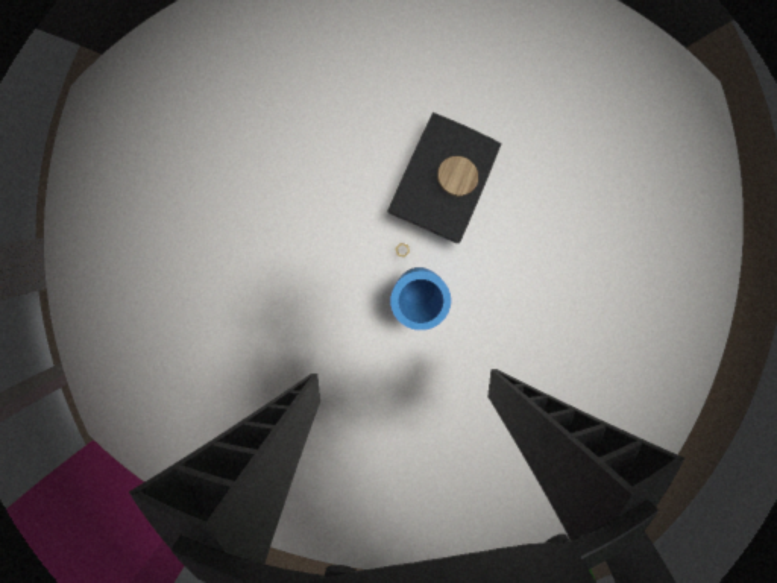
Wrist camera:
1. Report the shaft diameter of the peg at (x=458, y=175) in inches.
1
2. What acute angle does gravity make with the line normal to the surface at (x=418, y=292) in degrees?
0
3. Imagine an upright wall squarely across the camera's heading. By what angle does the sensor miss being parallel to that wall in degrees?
78
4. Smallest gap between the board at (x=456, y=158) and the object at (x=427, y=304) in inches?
1
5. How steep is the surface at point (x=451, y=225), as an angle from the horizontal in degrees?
0
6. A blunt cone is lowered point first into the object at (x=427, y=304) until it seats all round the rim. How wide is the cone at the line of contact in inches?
1
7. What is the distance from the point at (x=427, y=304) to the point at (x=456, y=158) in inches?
4
